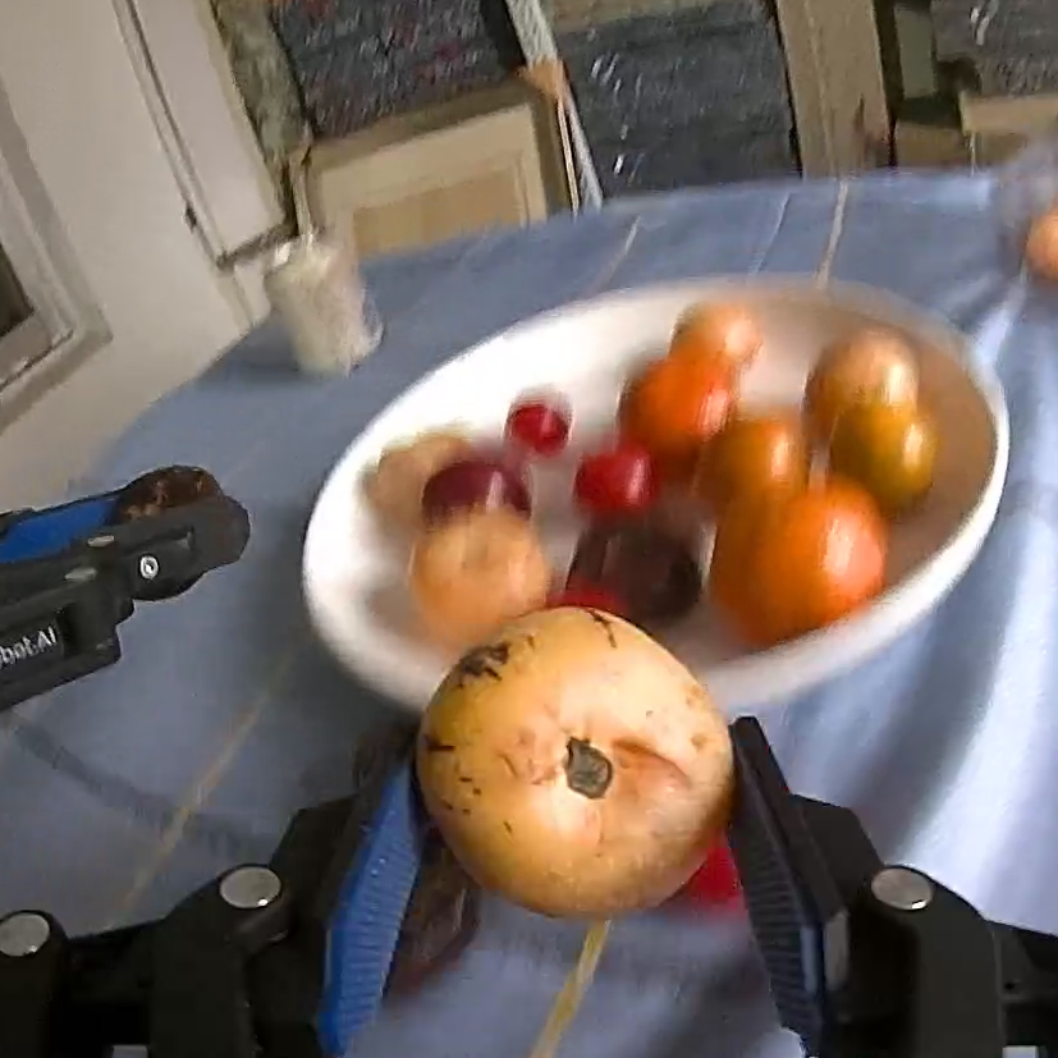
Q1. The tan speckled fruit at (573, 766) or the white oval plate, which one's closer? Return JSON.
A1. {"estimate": "tan speckled fruit"}

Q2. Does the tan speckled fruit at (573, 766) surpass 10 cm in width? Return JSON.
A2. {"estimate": false}

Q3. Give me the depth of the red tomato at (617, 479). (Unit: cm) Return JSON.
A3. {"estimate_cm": 27.4}

